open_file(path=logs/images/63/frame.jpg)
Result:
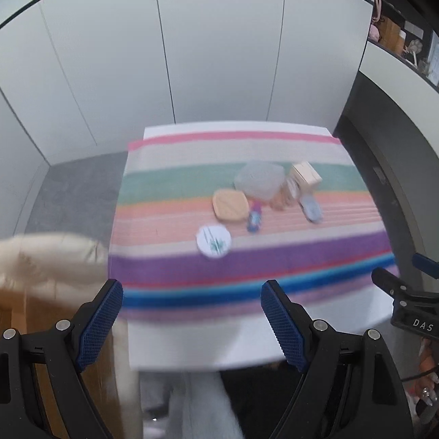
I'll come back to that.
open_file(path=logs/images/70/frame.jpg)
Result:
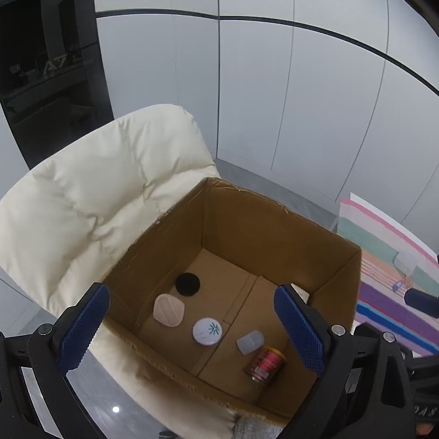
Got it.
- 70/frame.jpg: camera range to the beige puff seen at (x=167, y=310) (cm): 39
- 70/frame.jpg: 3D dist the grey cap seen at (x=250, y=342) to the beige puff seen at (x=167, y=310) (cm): 18
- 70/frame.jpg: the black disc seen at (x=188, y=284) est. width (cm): 5
